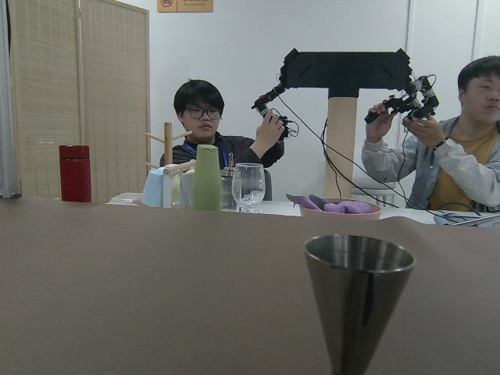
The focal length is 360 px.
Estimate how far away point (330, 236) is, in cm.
17.9
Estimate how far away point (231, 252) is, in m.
0.502
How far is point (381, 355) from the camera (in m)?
0.279
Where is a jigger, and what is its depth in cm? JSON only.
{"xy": [360, 273], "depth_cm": 13.8}
